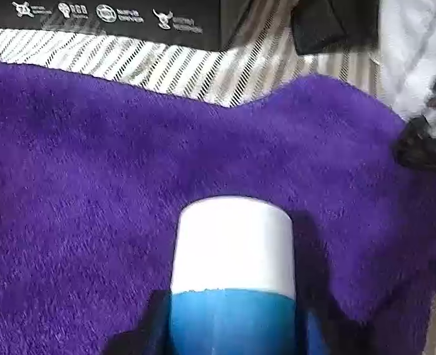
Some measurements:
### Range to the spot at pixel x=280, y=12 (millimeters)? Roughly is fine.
221

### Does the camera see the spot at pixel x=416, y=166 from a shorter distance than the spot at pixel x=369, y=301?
yes

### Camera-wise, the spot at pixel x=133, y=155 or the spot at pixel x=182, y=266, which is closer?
spot at pixel x=182, y=266

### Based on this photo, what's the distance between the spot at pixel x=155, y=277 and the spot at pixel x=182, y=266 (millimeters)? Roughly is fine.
28

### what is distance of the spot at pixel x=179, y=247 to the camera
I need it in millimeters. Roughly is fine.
112

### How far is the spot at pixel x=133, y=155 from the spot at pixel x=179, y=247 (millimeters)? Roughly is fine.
46

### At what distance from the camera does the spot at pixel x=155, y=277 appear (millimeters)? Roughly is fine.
130

